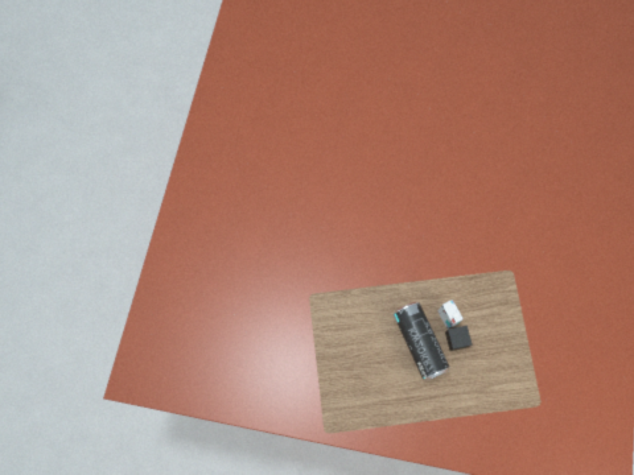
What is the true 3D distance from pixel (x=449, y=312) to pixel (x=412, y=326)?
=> 7.0 cm.
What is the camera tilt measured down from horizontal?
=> 72 deg.
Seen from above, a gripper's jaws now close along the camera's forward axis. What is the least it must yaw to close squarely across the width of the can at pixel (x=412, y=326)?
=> 67 deg.
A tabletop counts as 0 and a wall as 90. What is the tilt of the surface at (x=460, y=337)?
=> 0 deg.
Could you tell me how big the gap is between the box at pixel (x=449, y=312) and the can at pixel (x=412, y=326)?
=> 2.9 cm.
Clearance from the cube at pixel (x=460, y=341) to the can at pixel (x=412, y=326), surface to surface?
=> 1.8 cm.
